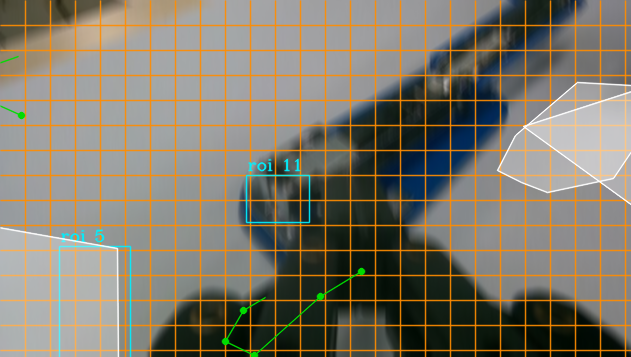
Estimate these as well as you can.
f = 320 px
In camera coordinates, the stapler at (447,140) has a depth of fourteen centimetres.
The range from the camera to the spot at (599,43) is twenty centimetres.
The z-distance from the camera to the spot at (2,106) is eighteen centimetres.
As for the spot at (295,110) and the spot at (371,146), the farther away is the spot at (295,110).
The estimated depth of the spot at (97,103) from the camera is eighteen centimetres.
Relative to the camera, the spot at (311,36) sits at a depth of twenty-two centimetres.
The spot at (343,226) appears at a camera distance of eight centimetres.
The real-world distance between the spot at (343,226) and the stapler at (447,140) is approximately nine centimetres.
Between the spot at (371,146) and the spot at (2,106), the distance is twenty-one centimetres.
